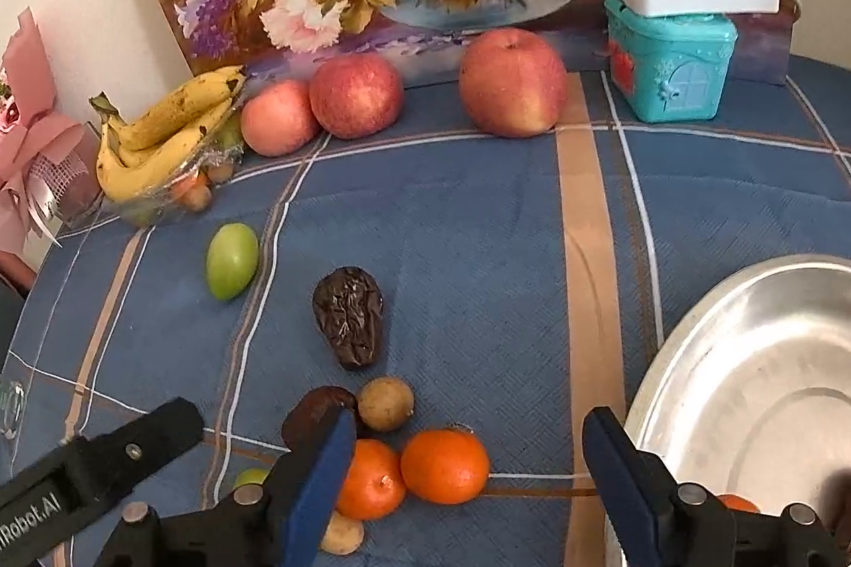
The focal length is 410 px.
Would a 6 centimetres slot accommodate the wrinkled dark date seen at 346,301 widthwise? yes
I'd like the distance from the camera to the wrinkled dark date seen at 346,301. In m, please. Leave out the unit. 0.202
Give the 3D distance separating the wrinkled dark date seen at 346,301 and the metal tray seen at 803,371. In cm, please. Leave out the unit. 24.1
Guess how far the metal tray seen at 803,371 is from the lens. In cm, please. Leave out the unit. 15.6
